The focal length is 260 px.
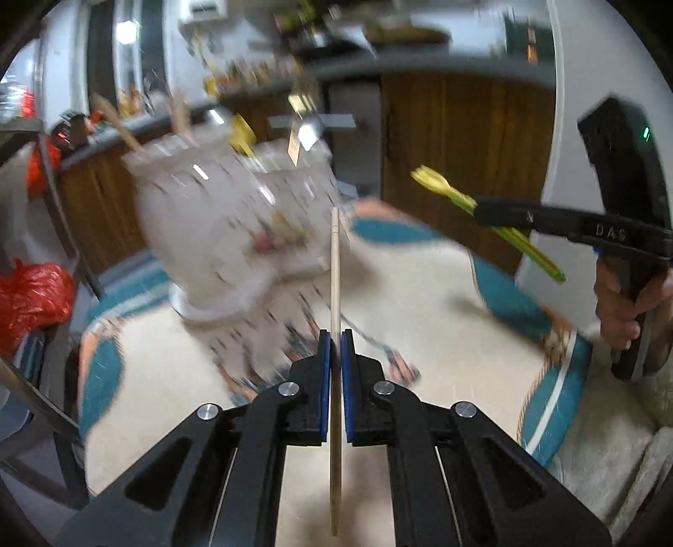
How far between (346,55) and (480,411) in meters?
1.270

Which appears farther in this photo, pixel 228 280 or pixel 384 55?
pixel 384 55

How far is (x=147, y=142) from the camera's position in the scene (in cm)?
96.8

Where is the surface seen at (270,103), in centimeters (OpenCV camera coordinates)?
(-27.2, -74.8, 92.2)

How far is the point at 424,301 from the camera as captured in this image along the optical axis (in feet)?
0.754

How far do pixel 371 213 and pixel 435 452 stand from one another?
13.85 inches

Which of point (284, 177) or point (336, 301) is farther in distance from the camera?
point (284, 177)

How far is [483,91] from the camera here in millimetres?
353

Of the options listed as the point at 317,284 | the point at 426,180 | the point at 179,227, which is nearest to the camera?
the point at 179,227

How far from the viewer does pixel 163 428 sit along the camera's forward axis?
135 mm

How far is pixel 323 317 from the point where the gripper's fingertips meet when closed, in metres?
0.094

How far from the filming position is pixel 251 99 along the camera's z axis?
39.78 inches

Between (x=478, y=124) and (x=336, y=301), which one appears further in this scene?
(x=478, y=124)

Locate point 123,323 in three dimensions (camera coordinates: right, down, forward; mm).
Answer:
(-230, 52, 213)

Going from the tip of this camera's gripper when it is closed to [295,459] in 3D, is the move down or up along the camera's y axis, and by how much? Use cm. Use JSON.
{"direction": "down", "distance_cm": 7.7}

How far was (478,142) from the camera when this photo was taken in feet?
1.403

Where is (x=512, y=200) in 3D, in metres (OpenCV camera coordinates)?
(0.129, -0.054, 0.148)

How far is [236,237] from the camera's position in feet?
0.625

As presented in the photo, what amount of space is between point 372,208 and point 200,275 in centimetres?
27.5

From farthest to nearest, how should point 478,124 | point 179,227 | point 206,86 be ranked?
1. point 206,86
2. point 478,124
3. point 179,227

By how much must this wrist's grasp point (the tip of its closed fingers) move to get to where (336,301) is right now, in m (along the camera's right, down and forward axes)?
(0.002, -0.020, 0.014)

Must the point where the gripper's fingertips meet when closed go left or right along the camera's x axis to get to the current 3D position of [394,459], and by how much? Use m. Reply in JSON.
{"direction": "right", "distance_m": 0.016}

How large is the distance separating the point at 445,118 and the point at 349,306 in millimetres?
497

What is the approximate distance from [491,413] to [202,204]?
25.2 centimetres

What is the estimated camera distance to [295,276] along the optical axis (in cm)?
27.1

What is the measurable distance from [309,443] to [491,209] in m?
0.180

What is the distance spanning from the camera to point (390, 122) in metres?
0.572
